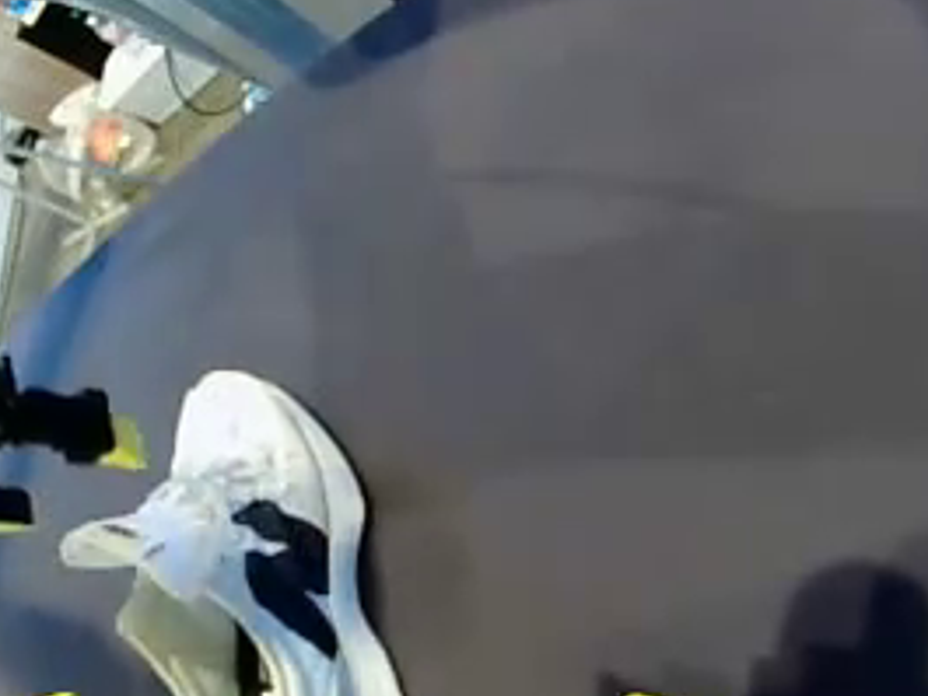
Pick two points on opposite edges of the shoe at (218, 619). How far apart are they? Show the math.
Physical size ≈ 13.7 cm
Edges: (141, 656), (359, 552)
Apparent size = sqrt((359 - 141)^2 + (656 - 552)^2) = 242 px
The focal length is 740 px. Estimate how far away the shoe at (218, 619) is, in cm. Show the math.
Distance = focal length * physical size / apparent size = 740 * 13.7 / 242 = 41.9 cm
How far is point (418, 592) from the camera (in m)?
0.40
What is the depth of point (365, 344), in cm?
46.9
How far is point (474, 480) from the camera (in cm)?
39.4
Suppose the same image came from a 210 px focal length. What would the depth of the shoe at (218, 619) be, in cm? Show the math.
Distance = focal length * physical size / apparent size = 210 * 13.7 / 242 = 11.9 cm
